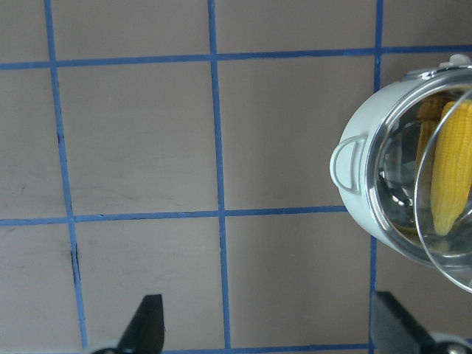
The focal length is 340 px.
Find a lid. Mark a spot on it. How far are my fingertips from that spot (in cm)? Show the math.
Where the fingertips would meet: at (264, 300), depth ≈ 16.0 cm
Lid: at (443, 197), depth ≈ 45.3 cm
Forward = object depth - fingertip depth = 45.3 - 16.0 = 29.3 cm
Right of the fingertips ≈ 26.0 cm
Down from the fingertips ≈ -3.1 cm
Straight-line distance = √(forward² + right² + down²) = √(29.3² + 26.0² + (-3.1)²) = 39.3 cm
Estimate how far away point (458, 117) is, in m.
0.429
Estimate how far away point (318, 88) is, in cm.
51.1
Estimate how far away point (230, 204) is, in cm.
53.5
